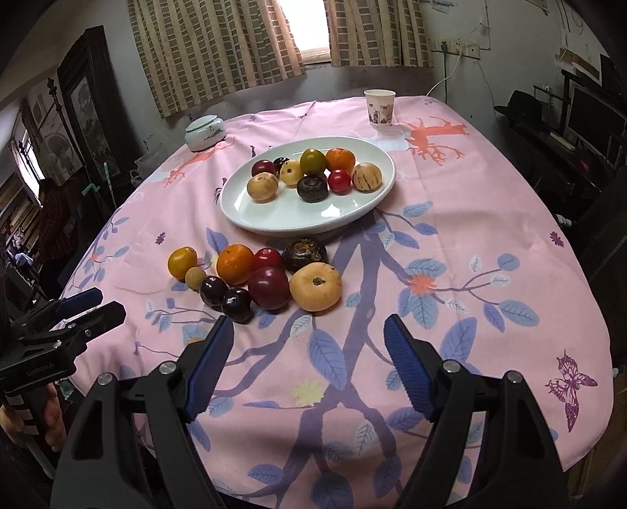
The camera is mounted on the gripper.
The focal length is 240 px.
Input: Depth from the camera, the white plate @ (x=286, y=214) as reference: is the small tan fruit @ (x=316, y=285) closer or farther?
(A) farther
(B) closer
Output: (B) closer
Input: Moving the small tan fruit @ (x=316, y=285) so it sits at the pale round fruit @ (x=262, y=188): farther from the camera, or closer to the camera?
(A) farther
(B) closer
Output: (A) farther
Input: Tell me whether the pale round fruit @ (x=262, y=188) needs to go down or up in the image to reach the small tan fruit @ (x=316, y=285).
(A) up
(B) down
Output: (B) down
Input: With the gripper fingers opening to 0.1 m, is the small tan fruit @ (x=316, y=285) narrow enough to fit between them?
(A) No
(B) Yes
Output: (B) Yes
